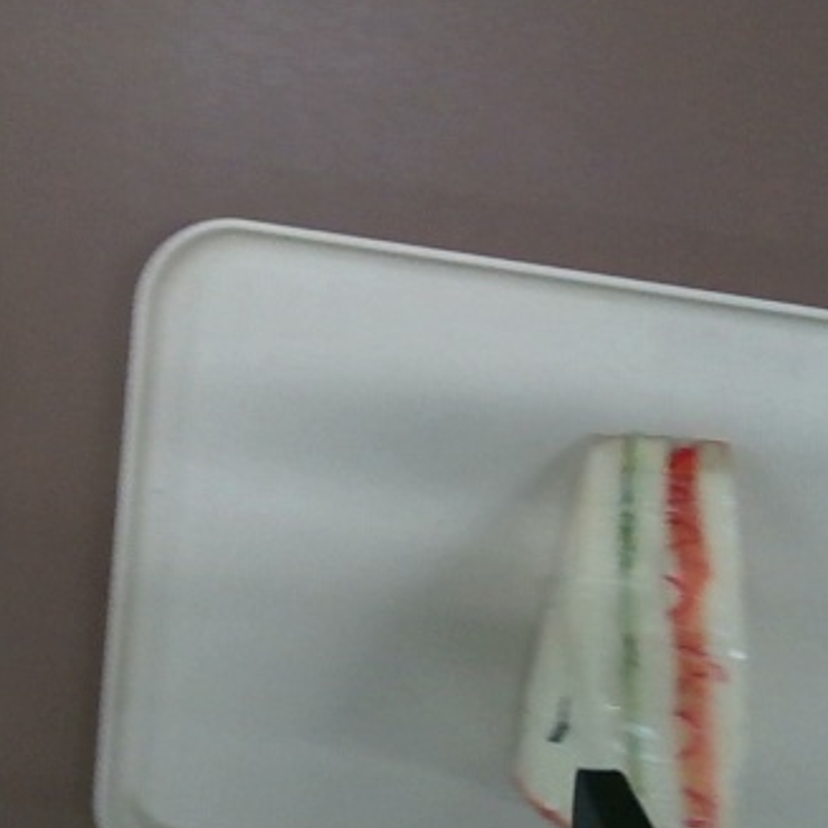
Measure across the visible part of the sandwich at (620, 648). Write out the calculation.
Real span ≈ 6.7 cm
Edges: (536, 637), (745, 665)
Apparent span = √((745 - 536)² + (665 - 637)²) = 211 px
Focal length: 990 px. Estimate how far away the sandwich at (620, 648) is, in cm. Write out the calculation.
Distance = focal length · real span / apparent span = 990 · 6.7 / 211 = 31.4 cm
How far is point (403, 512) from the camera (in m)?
0.36
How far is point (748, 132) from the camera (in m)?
0.33
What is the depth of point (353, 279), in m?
0.35
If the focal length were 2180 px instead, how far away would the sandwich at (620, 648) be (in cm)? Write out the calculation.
Distance = focal length · real span / apparent span = 2180 · 6.7 / 211 = 69.2 cm
